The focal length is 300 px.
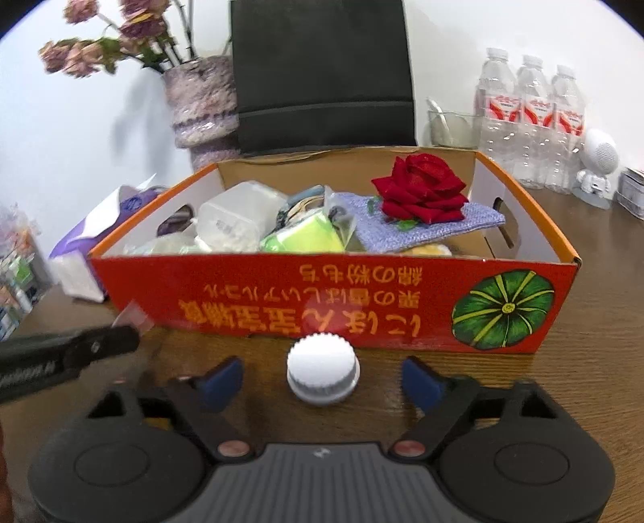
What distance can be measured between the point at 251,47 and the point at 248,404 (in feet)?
1.451

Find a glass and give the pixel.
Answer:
[453, 124]

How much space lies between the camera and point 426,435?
0.061 metres

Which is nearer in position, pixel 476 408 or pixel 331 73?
pixel 476 408

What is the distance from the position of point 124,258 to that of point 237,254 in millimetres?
85

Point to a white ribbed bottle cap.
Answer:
(322,368)

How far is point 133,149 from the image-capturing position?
0.583 m

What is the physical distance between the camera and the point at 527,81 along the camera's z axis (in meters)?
0.295

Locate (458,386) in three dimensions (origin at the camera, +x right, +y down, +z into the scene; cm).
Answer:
(4.2, 3.1, 8.4)

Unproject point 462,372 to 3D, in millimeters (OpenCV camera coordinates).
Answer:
(80, 48, 156)

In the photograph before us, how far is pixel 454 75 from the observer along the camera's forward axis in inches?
14.07

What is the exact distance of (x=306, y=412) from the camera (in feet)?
0.494

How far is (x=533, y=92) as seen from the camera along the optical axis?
0.295 meters

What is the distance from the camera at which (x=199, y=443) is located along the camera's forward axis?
2.26 inches

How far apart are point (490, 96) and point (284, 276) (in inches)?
16.55

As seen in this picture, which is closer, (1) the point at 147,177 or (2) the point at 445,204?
(2) the point at 445,204

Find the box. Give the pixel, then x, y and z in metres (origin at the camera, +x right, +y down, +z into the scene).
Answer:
(282,297), at (-0.023, 0.004, 0.161)

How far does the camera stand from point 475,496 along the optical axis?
0.038 meters

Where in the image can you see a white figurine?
(598, 161)

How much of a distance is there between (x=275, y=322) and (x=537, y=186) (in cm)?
48.3

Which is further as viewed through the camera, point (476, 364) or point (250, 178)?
point (250, 178)
